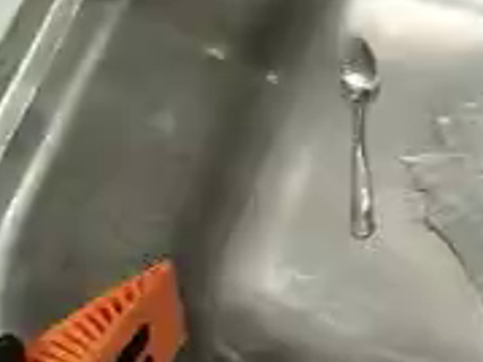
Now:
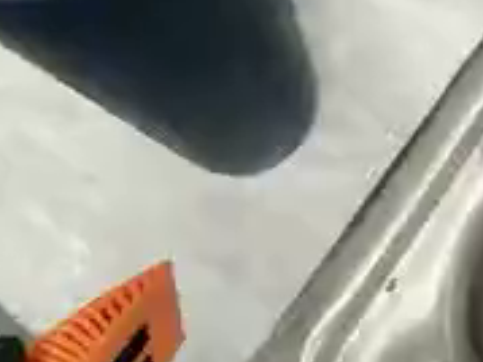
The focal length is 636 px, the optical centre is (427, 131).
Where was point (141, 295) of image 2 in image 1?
on the gripper
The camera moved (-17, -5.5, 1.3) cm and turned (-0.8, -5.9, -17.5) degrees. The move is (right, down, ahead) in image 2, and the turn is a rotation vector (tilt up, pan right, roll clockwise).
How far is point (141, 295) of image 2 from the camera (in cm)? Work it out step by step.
Same point in image 1: it moves with the camera, so can't triangulate
Depth by eye ≈ 15.8 cm
